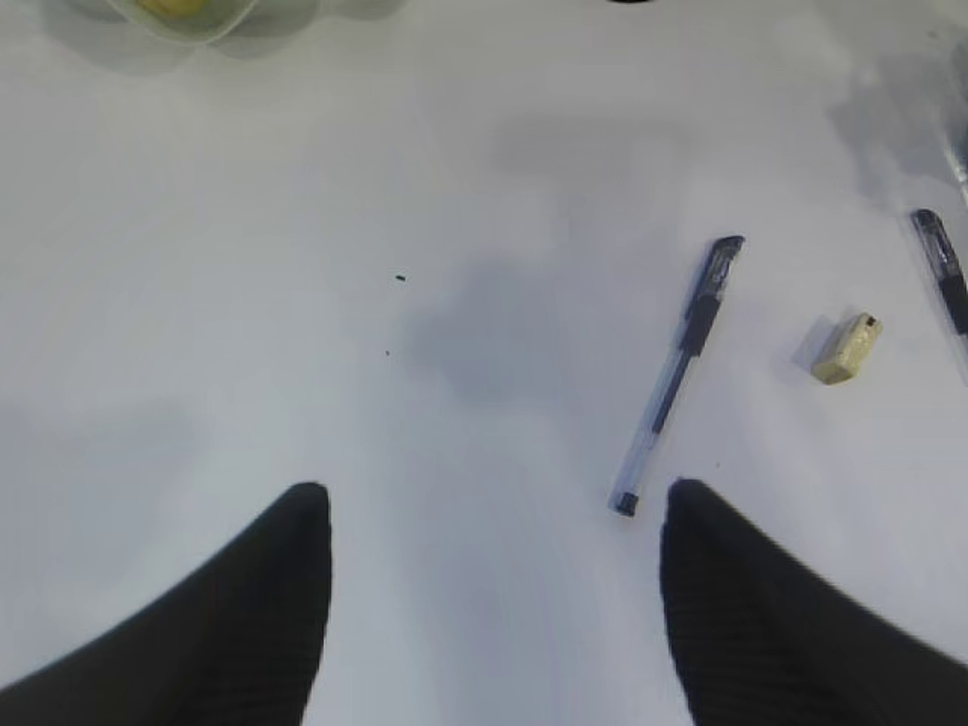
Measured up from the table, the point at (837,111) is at 0.0 cm.
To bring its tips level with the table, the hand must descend 20.1 cm.
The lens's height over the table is 32.4 cm.
